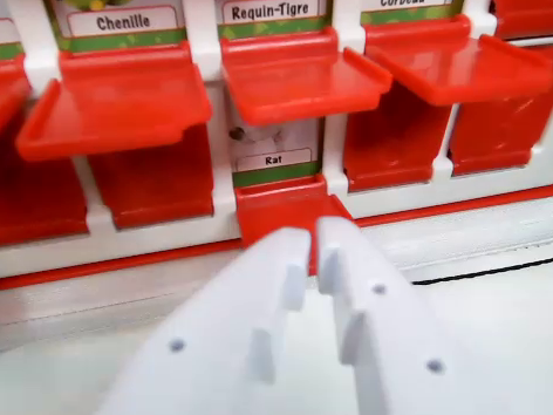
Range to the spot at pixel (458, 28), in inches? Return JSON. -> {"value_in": 4}
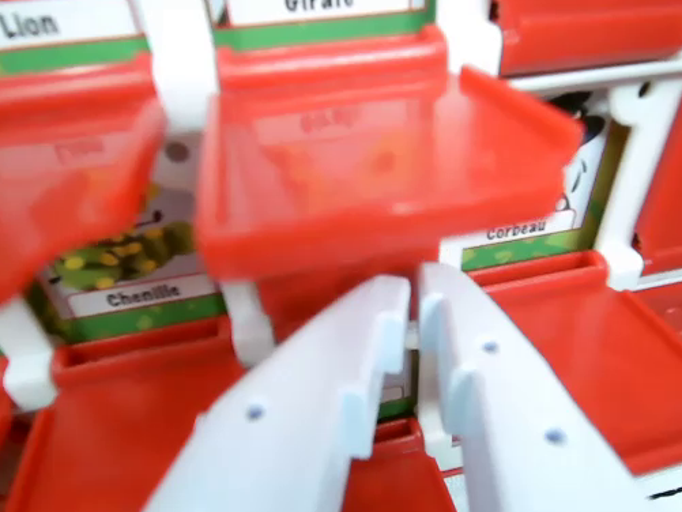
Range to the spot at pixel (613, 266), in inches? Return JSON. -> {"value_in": 3}
